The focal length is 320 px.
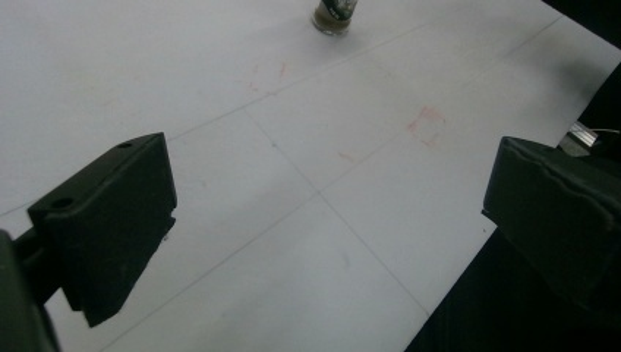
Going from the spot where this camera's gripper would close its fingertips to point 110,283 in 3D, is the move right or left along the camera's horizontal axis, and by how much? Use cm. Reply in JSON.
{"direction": "left", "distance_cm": 4.5}

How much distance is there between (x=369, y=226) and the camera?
8.79 inches

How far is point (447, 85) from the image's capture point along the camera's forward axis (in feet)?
1.09

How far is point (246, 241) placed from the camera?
197mm

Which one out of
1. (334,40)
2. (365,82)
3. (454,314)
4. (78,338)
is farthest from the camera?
(334,40)

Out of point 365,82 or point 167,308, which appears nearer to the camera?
point 167,308

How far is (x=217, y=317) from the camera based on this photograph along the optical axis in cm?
17.1

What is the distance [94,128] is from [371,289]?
210 mm

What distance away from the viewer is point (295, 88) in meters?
0.28

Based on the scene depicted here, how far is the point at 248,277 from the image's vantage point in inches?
7.30

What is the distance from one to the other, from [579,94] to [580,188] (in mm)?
454

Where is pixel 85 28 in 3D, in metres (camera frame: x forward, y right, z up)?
(0.254, -0.181, 0.119)

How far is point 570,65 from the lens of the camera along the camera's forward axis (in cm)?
42.9

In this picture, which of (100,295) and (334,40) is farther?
(334,40)

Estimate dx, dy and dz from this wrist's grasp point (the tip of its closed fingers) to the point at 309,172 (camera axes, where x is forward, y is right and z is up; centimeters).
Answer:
(12.7, -0.5, -0.2)

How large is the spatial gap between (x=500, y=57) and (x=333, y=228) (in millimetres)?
334

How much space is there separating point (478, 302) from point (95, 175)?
0.759 feet

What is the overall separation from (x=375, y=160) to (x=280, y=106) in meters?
0.09

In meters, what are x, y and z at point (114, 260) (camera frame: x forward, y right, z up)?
(0.065, -0.040, -0.017)

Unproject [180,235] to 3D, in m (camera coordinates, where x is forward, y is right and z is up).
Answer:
(0.188, -0.077, -0.035)

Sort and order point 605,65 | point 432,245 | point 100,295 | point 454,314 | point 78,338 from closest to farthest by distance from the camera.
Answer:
point 100,295 < point 78,338 < point 454,314 < point 432,245 < point 605,65

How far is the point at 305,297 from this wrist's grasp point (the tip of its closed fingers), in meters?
0.11

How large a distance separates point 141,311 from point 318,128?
17.2 cm

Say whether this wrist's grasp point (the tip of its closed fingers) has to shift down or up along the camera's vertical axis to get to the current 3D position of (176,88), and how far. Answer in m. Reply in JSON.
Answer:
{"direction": "up", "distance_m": 0.063}

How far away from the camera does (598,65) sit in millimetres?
451

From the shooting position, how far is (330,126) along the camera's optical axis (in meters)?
0.26
